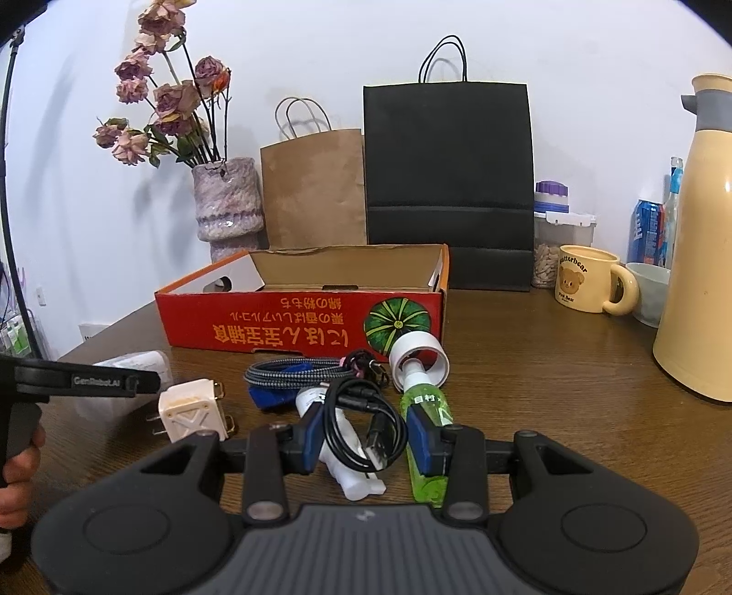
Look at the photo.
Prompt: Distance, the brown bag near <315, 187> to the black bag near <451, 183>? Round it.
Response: 23 cm.

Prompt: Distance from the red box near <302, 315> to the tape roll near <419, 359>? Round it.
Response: 12 cm.

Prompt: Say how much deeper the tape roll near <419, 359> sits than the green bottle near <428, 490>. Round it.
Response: 11 cm.

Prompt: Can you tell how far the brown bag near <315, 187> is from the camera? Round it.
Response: 54 cm.

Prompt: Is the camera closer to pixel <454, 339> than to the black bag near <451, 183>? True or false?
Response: True.

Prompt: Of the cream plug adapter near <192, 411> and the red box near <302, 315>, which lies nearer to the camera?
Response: The cream plug adapter.

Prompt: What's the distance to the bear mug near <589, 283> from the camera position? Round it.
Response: 38 cm.

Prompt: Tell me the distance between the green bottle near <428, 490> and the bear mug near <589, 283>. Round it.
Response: 37 cm.

